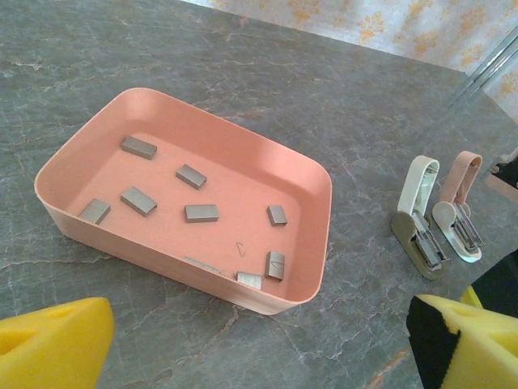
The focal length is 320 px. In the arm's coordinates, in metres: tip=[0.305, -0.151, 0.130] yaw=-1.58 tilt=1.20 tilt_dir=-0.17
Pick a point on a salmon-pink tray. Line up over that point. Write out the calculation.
Salmon-pink tray: pixel (146, 252)
Going straight down, the gripper lands at: (185, 387)
Gap right in the image: about -0.038 m
Gap up in the image: about 0.060 m
Image right, in the arm's axes = (cos(yaw), sin(yaw)) = (cos(-1.58), sin(-1.58)) = (-0.009, -1.000)
Image up, in the arm's axes = (-sin(yaw), cos(yaw)) = (1.000, -0.009)
Move = gap right * image right + gap up * image up = -0.038 * (-0.009, -1.000) + 0.060 * (1.000, -0.009) = (0.060, 0.037) m
Goal = tip + move = (0.305, -0.151) + (0.060, 0.037) = (0.365, -0.114) m
Length of the move = sqrt(0.060^2 + 0.037^2) = 0.070 m
Lined up before moving (within 0.02 m)? 0.070 >= 0.02, so no
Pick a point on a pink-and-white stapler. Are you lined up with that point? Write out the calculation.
Pink-and-white stapler: pixel (457, 215)
Going straight down, the gripper lands at: (185, 387)
Gap right in the image: about 0.256 m
Gap up in the image: about 0.166 m
Image right, in the arm's axes = (cos(yaw), sin(yaw)) = (cos(-1.58), sin(-1.58)) = (-0.009, -1.000)
Image up, in the arm's axes = (-sin(yaw), cos(yaw)) = (1.000, -0.009)
Move = gap right * image right + gap up * image up = 0.256 * (-0.009, -1.000) + 0.166 * (1.000, -0.009) = (0.164, -0.257) m
Goal = tip + move = (0.305, -0.151) + (0.164, -0.257) = (0.469, -0.408) m
Length of the move = sqrt(0.164^2 + (-0.257)^2) = 0.305 m
Lined up (within 0.02 m)? 0.305 >= 0.02, so no
